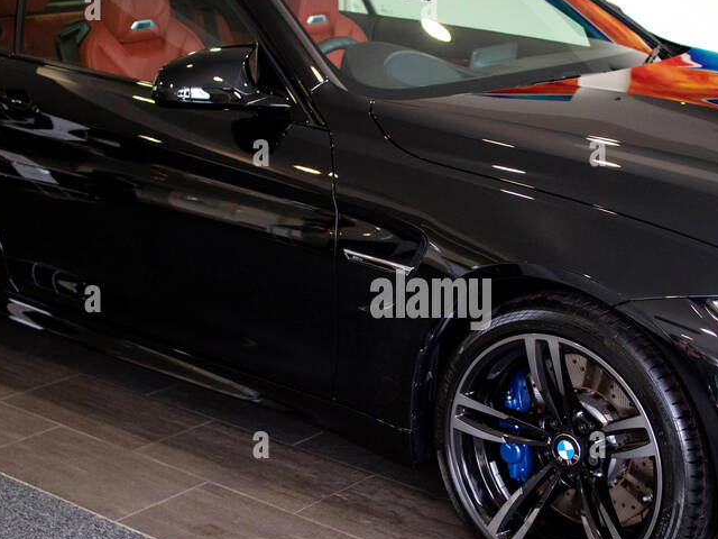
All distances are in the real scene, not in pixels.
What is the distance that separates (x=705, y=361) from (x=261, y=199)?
1079mm

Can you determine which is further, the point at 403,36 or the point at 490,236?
the point at 403,36

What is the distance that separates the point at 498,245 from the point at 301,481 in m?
1.00

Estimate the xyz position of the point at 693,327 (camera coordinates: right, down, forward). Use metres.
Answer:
(0.59, 0.10, 2.21)

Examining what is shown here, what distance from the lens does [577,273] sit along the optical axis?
234 centimetres

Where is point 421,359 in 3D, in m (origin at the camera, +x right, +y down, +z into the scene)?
(0.13, 0.19, 2.63)

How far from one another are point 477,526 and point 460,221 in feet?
2.16

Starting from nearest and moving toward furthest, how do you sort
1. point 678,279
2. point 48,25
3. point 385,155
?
point 678,279, point 385,155, point 48,25

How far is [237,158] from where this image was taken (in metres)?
2.87

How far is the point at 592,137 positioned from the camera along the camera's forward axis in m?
2.54

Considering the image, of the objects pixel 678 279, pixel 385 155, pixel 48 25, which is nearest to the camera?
pixel 678 279

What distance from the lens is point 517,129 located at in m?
2.60

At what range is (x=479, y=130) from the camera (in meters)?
2.62

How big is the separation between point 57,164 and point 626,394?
1.61 meters

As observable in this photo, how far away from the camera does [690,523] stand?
91.1 inches

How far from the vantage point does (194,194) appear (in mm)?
2946

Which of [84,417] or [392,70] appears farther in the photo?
[84,417]

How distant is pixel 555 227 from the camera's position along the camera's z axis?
240cm

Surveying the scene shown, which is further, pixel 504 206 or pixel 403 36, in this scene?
pixel 403 36

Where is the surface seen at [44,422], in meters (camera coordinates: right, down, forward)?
(-0.88, 0.43, 3.56)

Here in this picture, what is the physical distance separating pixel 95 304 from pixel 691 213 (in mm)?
1616

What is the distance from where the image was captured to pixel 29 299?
136 inches

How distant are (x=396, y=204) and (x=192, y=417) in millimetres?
1231
